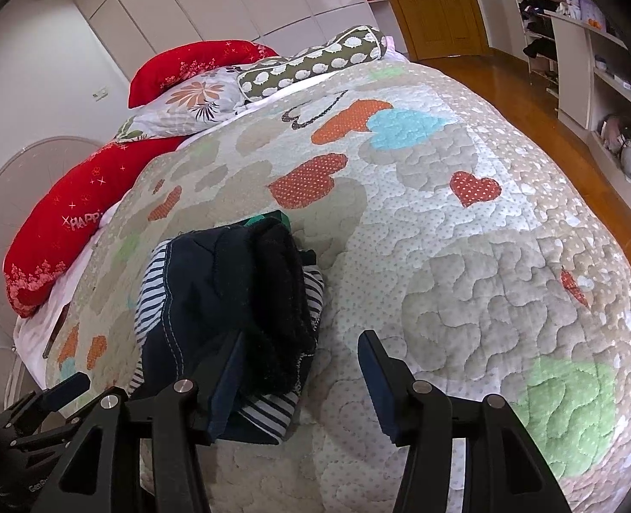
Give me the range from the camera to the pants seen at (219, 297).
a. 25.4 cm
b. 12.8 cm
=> b
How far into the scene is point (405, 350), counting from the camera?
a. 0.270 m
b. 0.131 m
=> b
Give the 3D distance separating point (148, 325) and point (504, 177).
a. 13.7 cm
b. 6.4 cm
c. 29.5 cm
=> c
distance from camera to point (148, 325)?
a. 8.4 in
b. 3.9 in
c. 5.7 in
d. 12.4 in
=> c
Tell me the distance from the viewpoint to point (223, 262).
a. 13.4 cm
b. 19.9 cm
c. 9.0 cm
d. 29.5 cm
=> a
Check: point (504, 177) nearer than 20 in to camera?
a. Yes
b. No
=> a
